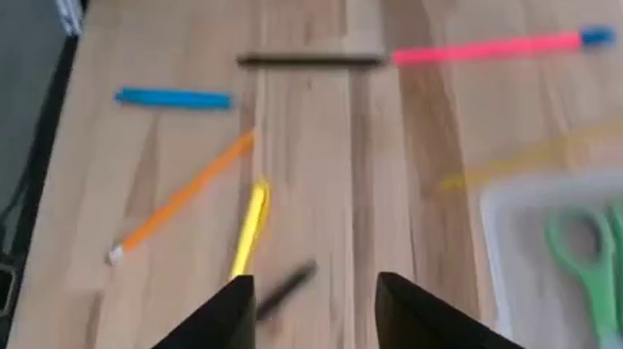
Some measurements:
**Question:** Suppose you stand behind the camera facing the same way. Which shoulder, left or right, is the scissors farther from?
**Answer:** Left

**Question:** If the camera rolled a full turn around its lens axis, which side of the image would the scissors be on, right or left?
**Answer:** Right

